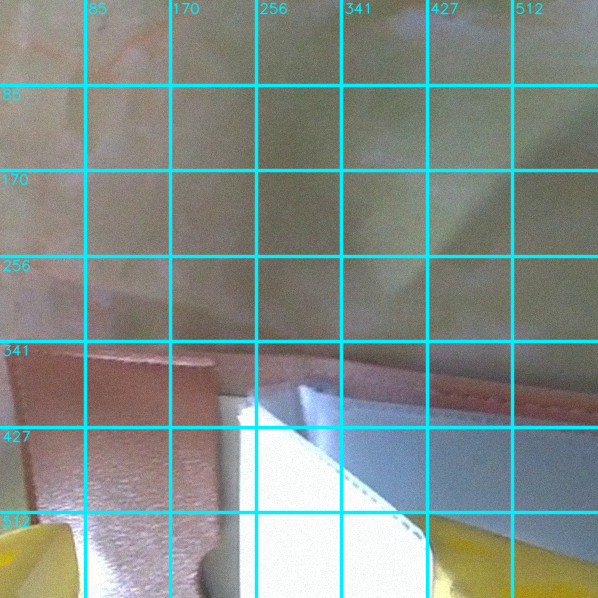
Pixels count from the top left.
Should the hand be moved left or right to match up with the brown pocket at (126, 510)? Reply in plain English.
To grasp the brown pocket at (126, 510), the jaws have to slide left.
